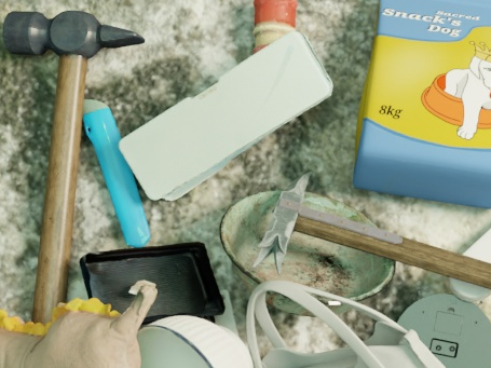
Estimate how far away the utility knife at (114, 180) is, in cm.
92.8
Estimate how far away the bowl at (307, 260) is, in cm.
87.5
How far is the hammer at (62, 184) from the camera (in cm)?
91.3
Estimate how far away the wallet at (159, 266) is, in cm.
88.3
